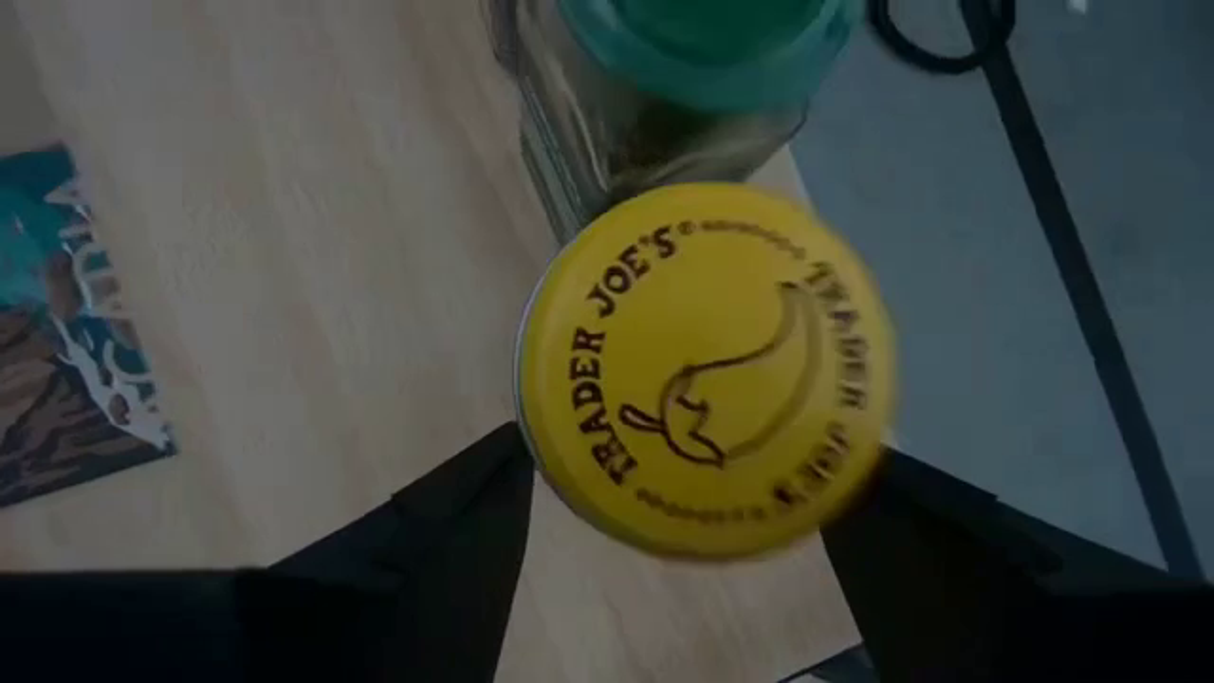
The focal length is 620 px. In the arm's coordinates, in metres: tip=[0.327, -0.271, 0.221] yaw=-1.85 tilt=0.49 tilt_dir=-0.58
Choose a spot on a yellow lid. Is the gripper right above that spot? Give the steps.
Yellow lid: at (706, 370)
Where the gripper would land: (670, 448)
Offset right in the image: about -0.002 m
Offset up in the image: about 0.012 m
Image right, in the arm's axes = (cos(yaw), sin(yaw)) = (cos(-1.85), sin(-1.85)) = (-0.276, -0.961)
Image up, in the arm's axes = (-sin(yaw), cos(yaw)) = (0.961, -0.276)
Move = offset right * image right + offset up * image up = -0.002 * (-0.276, -0.961) + 0.012 * (0.961, -0.276) = (0.012, -0.001) m
New position = tip + move = (0.327, -0.271) + (0.012, -0.001) = (0.339, -0.272) m
Length of the move = sqrt(0.012^2 + (-0.001)^2) = 0.012 m
Lined up (within 0.02 m)? 0.012 < 0.02, so yes
